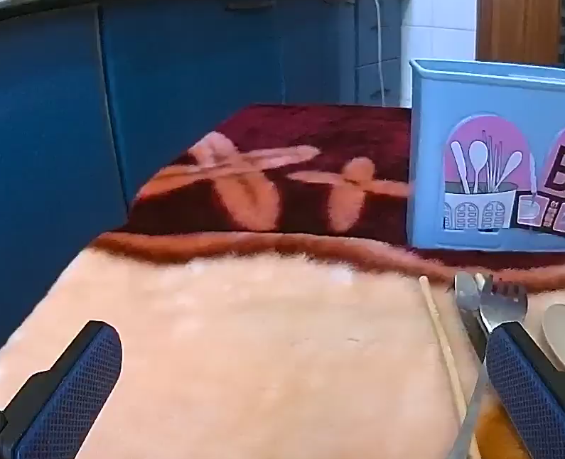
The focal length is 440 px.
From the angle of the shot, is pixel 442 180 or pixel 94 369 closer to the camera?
pixel 94 369

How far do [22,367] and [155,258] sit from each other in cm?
10.5

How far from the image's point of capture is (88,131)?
0.635 metres

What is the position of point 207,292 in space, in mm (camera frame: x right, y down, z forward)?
(-39, 33, 226)

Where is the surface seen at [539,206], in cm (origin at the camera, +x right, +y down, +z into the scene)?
(15.0, -1.2, 22.6)

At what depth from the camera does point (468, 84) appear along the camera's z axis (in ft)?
0.673

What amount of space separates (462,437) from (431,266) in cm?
11.3

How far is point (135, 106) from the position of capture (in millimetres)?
691

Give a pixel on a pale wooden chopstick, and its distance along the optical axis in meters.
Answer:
(460, 423), 0.145 meters

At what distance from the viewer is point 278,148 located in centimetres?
41.2

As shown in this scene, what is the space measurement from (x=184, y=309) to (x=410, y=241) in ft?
0.475

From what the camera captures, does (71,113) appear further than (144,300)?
Yes

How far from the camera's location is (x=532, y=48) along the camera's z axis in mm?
1184

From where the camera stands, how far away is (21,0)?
45.3 cm

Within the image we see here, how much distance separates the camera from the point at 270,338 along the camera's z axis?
0.637 ft

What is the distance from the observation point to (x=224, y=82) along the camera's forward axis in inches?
33.24

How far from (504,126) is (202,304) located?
0.184 meters

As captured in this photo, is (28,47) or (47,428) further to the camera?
(28,47)
